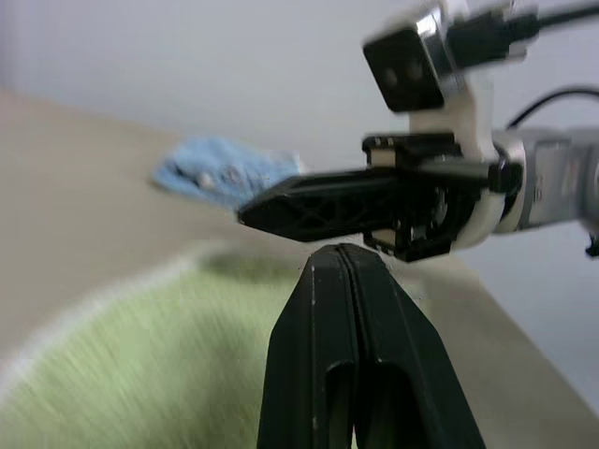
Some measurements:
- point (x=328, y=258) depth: 8cm
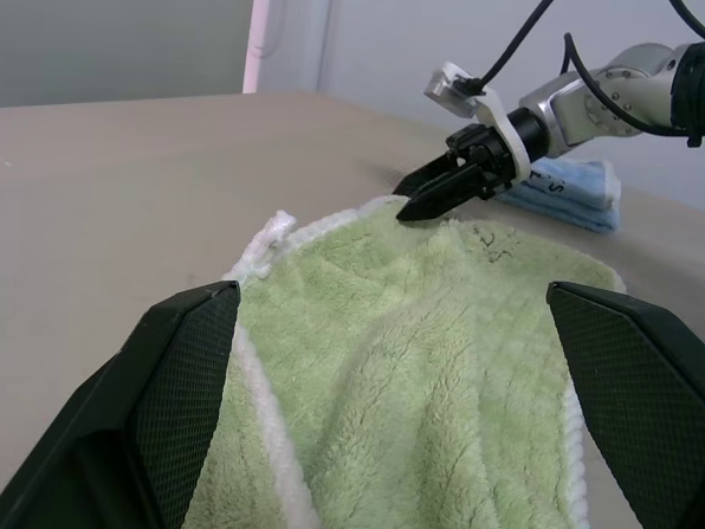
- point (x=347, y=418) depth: 17cm
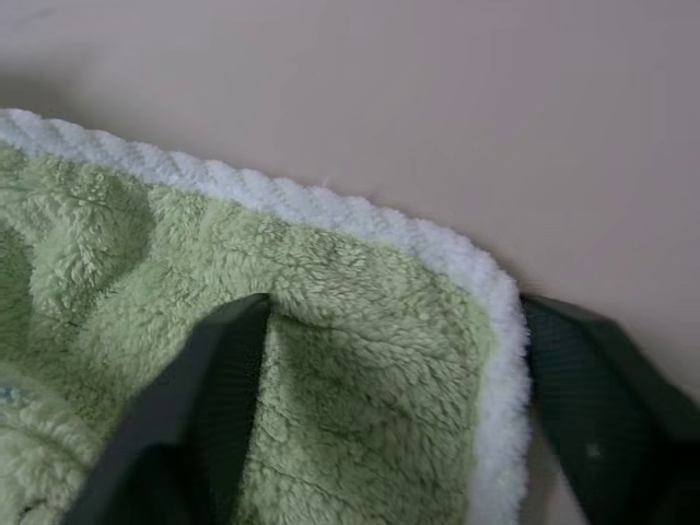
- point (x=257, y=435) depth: 9cm
